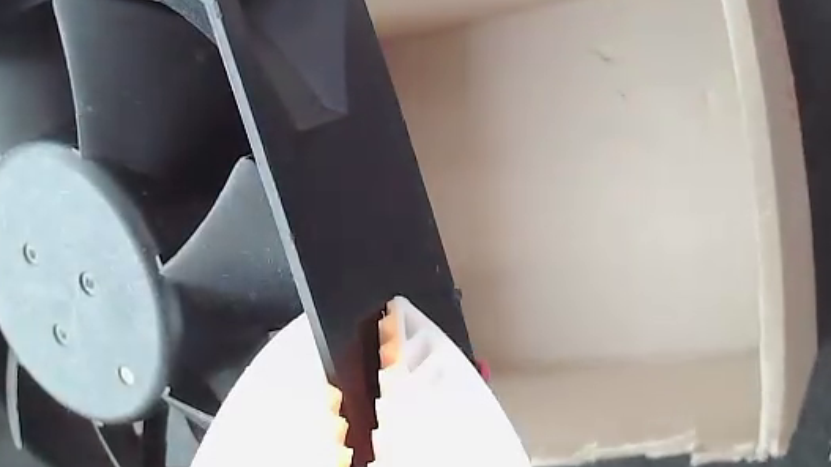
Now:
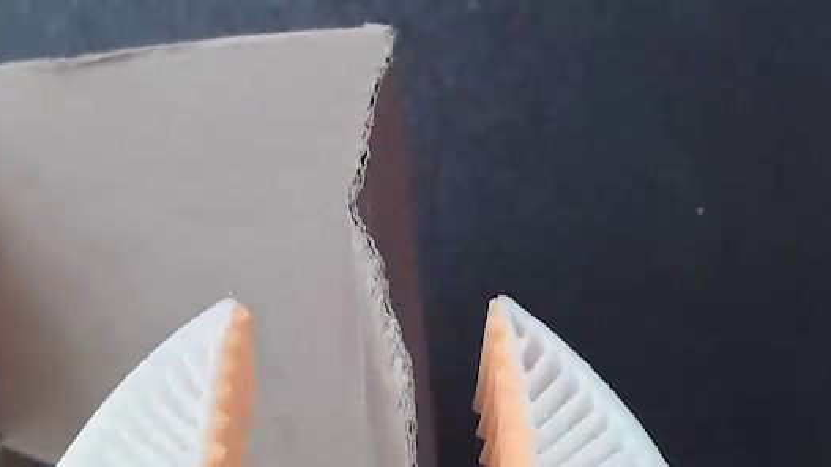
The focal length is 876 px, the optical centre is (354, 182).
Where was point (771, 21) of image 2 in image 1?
out of view
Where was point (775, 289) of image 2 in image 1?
out of view
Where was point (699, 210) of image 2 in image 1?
out of view
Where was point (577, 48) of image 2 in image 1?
out of view
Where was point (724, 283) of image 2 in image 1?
out of view
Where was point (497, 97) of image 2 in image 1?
out of view
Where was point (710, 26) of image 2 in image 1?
out of view
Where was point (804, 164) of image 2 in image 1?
out of view
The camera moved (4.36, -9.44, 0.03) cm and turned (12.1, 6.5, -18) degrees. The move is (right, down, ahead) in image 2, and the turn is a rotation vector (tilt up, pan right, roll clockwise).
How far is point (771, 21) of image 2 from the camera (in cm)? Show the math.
In image 1: out of view, so can't triangulate
Estimated depth ≈ 26.9 cm
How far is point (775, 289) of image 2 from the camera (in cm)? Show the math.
In image 1: out of view, so can't triangulate
Estimated depth ≈ 24.6 cm
